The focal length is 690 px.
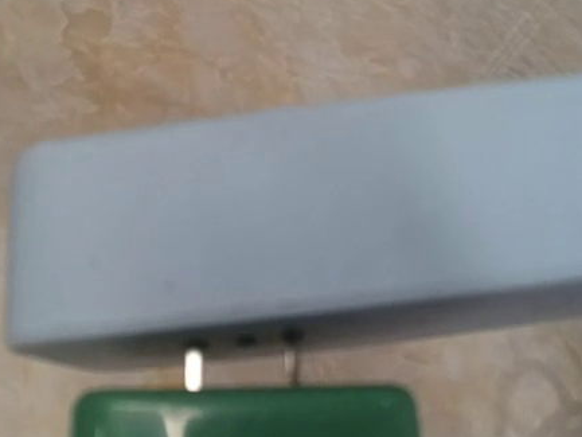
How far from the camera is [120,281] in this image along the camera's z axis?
0.07 m

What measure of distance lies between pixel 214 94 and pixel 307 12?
114mm

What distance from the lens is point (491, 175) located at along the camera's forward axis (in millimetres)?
74

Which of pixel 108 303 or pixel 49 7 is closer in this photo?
pixel 108 303

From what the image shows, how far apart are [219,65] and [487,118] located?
313mm

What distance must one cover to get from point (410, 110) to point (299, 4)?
383 millimetres

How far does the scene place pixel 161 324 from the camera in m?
0.07

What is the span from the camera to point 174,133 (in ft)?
0.25

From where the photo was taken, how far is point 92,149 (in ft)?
0.25

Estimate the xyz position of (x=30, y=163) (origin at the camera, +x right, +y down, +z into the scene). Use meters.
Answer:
(-0.030, -0.007, 0.077)

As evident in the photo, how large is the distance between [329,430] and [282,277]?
1.7 cm

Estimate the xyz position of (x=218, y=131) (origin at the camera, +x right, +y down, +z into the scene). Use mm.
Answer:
(-8, -10, 76)

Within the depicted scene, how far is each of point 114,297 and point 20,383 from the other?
0.622 ft

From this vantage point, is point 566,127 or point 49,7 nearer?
point 566,127

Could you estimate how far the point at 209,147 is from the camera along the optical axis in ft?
0.25

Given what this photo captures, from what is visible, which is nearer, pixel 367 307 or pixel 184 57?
pixel 367 307

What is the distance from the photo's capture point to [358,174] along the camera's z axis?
0.07 meters

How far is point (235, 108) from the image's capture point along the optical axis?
359 millimetres

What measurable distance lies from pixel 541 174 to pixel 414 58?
39.7cm

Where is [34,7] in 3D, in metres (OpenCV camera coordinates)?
(-0.137, -0.114, 0.345)

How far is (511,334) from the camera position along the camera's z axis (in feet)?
1.13
